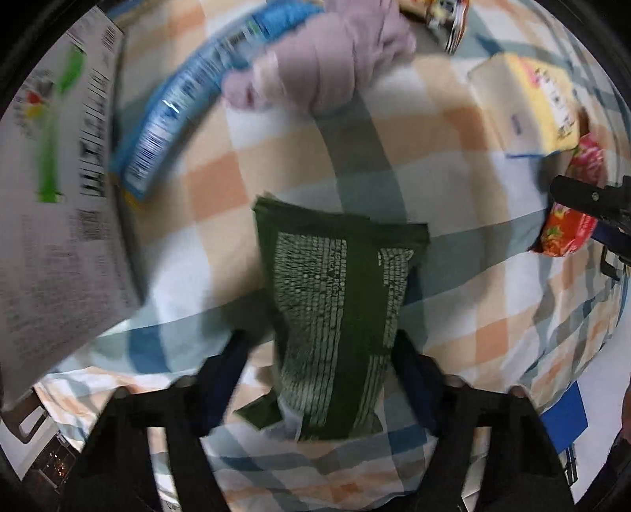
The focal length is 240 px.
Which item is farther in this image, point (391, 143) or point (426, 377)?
point (391, 143)

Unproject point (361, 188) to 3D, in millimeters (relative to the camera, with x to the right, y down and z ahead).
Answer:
(23, -42, 123)

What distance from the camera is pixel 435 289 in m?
0.13

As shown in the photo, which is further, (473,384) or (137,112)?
(473,384)

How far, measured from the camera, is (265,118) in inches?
4.43

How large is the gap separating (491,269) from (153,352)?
0.774 ft

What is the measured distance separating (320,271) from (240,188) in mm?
63

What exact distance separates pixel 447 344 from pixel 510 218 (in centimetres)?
10.0

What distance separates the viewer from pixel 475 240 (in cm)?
12.9

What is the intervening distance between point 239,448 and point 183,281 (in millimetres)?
148

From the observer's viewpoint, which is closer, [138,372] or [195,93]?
[195,93]

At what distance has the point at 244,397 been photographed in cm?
14.1

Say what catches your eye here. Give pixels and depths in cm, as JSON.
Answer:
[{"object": "dark green packet", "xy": [339, 303], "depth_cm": 10.1}, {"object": "mauve soft toy", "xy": [319, 63], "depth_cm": 7.8}, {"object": "blue packet", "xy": [185, 99], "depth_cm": 8.9}]

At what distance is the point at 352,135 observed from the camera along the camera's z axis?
117mm

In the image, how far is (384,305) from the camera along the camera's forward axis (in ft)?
0.34

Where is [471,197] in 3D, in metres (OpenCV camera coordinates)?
(0.095, -0.043, 0.123)

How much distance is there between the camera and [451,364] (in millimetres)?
150

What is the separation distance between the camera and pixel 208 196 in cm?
11.9
